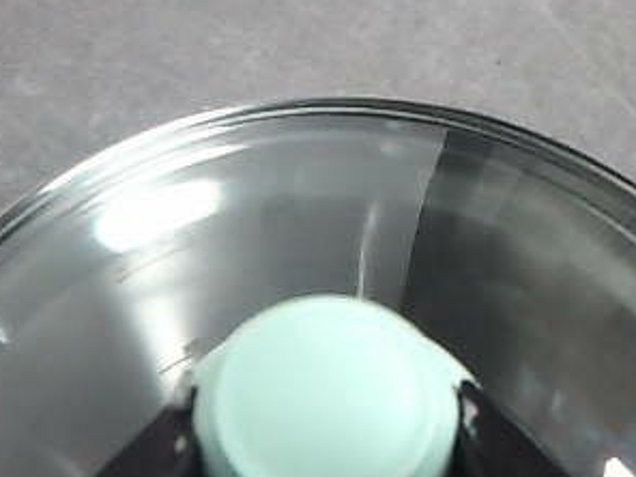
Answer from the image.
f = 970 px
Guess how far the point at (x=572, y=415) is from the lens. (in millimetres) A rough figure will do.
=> 158mm.
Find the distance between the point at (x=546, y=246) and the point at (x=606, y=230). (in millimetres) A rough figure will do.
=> 11mm.
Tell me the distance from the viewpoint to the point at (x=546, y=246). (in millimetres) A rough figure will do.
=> 173mm.
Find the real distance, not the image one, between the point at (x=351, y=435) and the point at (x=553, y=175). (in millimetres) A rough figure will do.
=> 88mm.
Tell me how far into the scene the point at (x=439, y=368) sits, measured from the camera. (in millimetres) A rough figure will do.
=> 113mm.
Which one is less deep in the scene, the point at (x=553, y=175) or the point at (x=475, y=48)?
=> The point at (x=553, y=175).
